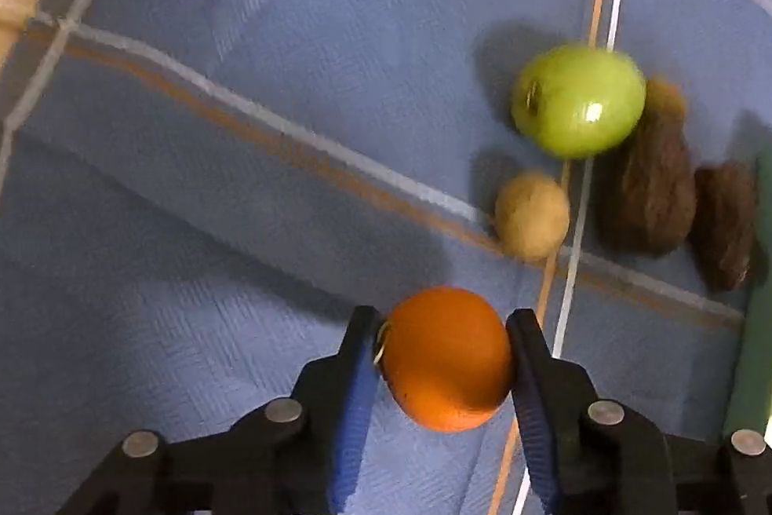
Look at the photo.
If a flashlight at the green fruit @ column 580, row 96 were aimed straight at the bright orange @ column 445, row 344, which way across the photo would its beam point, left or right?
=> left
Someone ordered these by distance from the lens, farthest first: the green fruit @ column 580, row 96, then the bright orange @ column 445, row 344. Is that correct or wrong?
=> correct
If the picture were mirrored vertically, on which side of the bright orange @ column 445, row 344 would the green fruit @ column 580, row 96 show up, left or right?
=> right
